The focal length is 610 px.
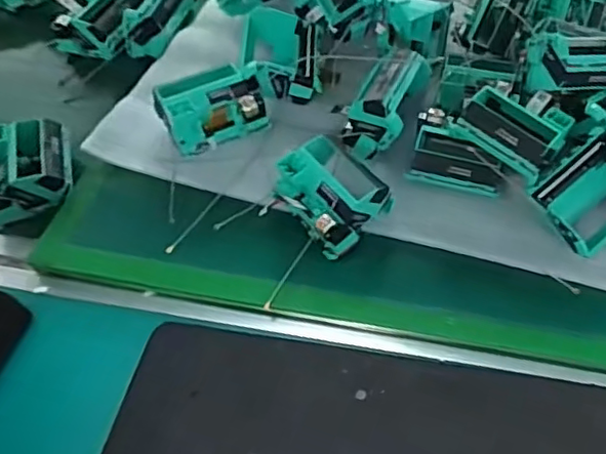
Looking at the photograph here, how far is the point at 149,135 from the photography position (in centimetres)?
49.6

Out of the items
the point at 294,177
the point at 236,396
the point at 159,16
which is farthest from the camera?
the point at 159,16

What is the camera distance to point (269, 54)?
0.535 m

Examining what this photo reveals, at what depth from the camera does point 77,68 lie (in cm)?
60.1

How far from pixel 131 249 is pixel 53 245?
49 mm

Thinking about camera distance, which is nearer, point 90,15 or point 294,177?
point 294,177

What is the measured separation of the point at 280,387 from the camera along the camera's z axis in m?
0.370

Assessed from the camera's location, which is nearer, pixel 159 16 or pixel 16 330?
pixel 16 330

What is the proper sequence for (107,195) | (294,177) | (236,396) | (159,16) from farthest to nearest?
(159,16), (107,195), (294,177), (236,396)

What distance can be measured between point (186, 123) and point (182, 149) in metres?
0.019

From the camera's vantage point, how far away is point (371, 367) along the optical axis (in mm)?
367

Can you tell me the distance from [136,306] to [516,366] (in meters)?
0.261

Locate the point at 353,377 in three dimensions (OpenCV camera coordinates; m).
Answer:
(0.032, 0.090, 0.366)

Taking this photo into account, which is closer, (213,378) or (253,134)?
(213,378)

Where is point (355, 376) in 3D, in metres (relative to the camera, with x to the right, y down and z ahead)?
(0.033, 0.089, 0.367)

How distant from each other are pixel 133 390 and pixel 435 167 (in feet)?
0.772

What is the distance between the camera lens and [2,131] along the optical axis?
1.612ft

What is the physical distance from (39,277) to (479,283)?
29.9cm

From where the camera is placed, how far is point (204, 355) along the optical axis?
0.381 meters

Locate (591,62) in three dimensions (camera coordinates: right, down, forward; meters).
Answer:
(0.186, -0.107, 0.370)

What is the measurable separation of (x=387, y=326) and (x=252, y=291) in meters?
0.094

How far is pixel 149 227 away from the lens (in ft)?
1.497

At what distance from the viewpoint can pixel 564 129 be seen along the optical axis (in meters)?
0.384
